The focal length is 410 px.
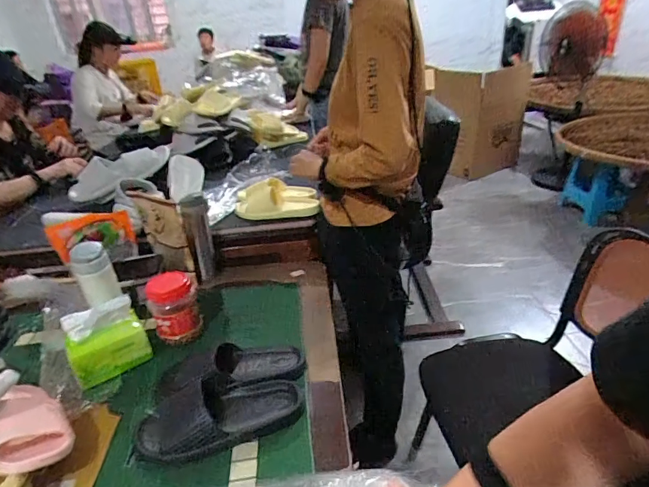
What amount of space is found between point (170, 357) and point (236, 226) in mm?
431

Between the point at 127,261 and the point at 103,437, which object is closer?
the point at 103,437

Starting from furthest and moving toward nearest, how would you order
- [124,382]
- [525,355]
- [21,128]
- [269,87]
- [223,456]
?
[269,87] → [21,128] → [525,355] → [124,382] → [223,456]

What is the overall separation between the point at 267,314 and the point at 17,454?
0.513m

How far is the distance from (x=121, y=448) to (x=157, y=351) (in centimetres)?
21.5

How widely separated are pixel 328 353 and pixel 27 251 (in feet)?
2.989

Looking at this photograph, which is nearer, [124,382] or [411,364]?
[124,382]

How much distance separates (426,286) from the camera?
2.280 m

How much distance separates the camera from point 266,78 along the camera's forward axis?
2729mm

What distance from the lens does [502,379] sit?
1.158 metres

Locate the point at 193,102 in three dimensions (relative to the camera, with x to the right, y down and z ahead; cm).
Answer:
(-56.6, -61.2, 179.3)

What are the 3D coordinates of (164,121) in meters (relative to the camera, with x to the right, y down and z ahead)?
(-0.654, -0.501, 1.698)

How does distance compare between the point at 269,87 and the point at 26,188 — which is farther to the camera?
the point at 269,87

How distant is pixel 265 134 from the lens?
183.6 centimetres

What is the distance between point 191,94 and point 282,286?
3.776 ft

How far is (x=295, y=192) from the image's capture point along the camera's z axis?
1.277m

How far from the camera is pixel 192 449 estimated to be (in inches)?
25.14

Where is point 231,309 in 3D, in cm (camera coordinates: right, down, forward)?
(-21.8, 15.4, 97.4)

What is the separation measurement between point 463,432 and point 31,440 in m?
0.993

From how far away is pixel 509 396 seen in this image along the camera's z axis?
1145 mm

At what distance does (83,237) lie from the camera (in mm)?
1014

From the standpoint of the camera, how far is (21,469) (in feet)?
1.847

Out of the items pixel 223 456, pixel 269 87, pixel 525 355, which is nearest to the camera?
pixel 223 456
